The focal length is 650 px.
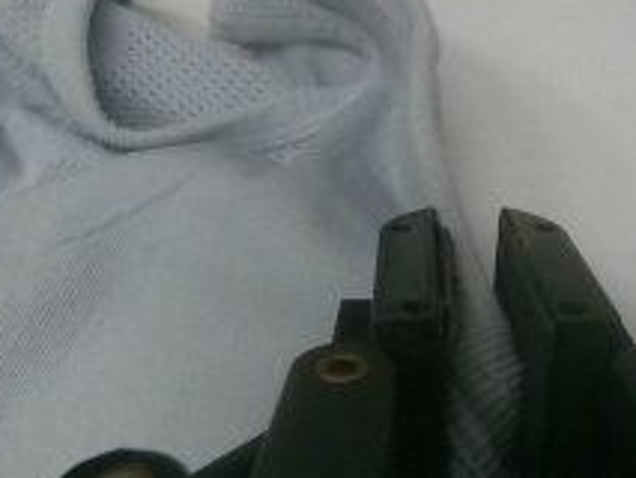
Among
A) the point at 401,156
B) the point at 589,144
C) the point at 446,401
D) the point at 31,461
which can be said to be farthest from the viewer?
the point at 589,144

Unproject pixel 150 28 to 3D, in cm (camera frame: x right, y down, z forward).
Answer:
(-4.7, -6.0, 19.2)

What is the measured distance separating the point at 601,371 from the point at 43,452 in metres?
0.110

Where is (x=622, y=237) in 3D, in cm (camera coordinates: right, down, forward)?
(8.8, 0.0, 17.7)

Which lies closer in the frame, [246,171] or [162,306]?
[162,306]

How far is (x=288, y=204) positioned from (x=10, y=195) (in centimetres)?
8.0

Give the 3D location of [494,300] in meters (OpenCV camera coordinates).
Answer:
(0.028, 0.010, 0.099)

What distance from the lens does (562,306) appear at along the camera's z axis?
0.078 m

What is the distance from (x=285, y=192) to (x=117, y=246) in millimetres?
42

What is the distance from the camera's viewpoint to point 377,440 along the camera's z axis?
60mm

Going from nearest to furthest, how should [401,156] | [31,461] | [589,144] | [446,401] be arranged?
[446,401]
[31,461]
[401,156]
[589,144]

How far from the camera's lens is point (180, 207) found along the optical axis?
16.6cm

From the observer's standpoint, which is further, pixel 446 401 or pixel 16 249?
pixel 16 249

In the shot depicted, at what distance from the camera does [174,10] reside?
25.2 centimetres

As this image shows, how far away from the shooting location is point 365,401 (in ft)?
0.216

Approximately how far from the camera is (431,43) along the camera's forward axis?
0.158 meters

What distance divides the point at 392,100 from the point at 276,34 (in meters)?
0.046

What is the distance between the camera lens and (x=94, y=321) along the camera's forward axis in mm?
149

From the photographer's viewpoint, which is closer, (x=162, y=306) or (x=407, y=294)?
(x=407, y=294)

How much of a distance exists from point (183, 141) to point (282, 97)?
0.030 meters

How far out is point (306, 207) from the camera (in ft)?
0.501

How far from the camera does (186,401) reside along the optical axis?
12.0cm
